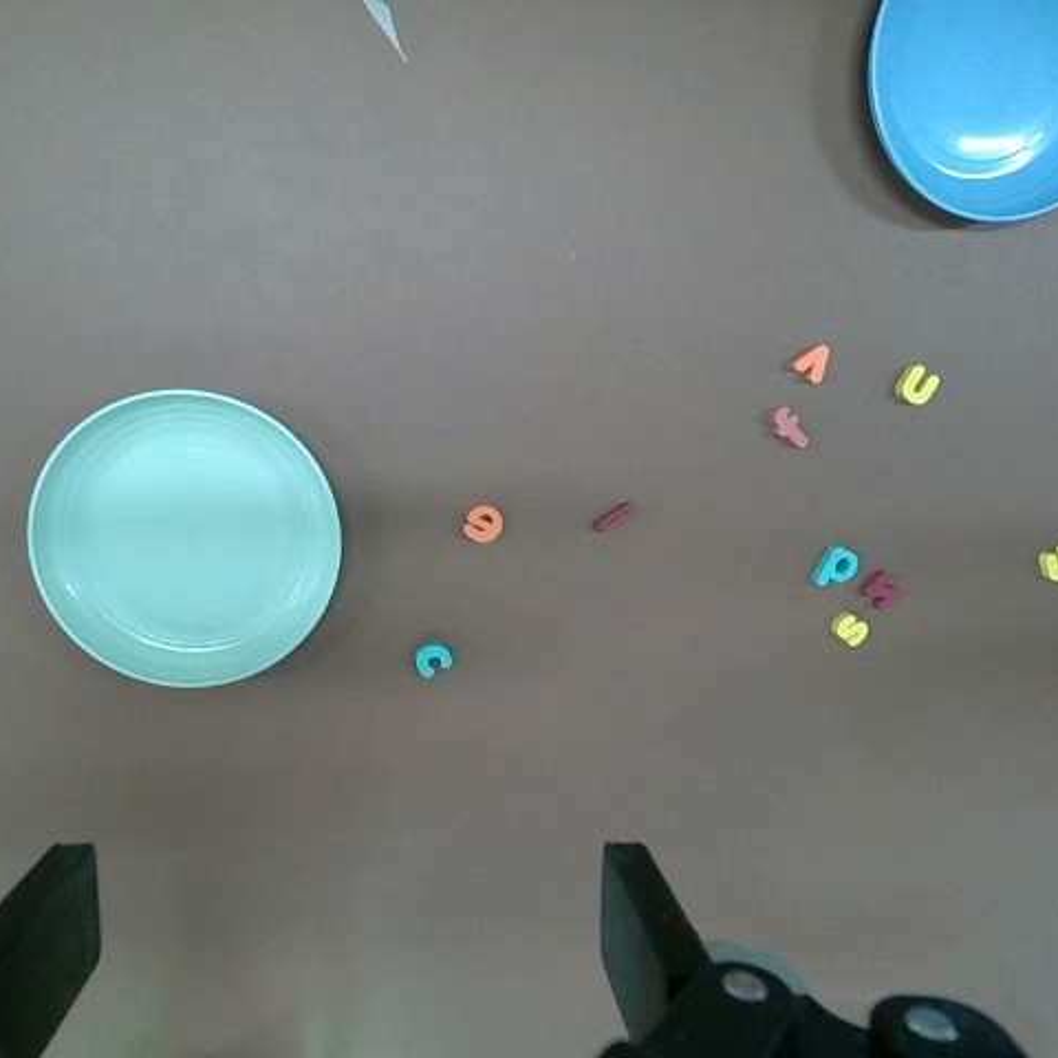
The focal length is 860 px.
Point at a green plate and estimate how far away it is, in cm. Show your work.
Position in the image: (184, 538)
Opposite edges: (27, 538), (342, 538)
Size in pixels = 342 - 27 = 315 px
Physical size ~ 20.0 cm
Depth = focal length * physical size / size in pixels = 860 * 20.0 / 315 = 54.6 cm
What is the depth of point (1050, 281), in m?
0.594
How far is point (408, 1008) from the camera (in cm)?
68.2
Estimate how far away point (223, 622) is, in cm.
58.5
